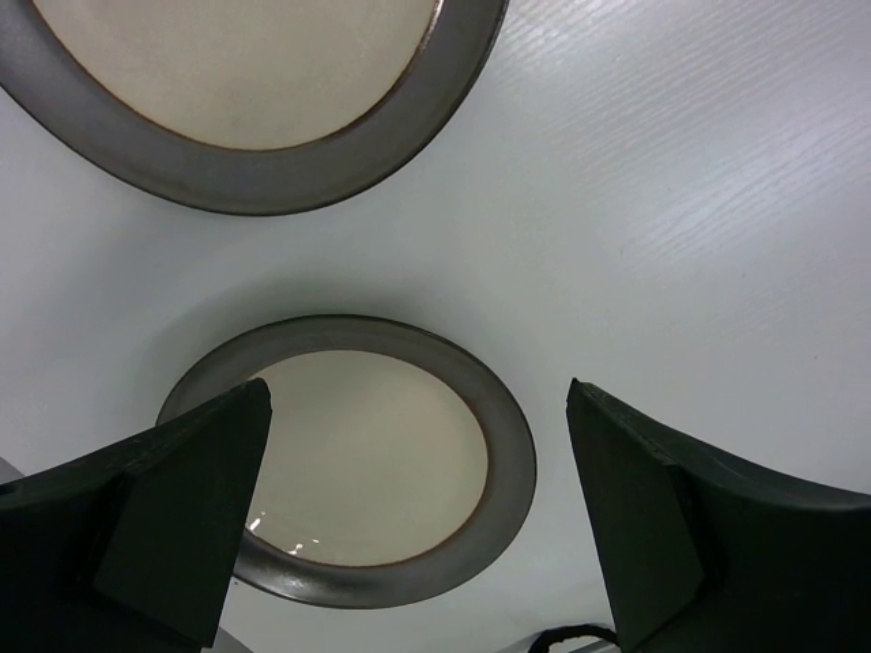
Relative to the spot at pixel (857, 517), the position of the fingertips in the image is higher.
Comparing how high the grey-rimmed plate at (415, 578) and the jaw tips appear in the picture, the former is lower.
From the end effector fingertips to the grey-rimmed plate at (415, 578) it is 257 mm.
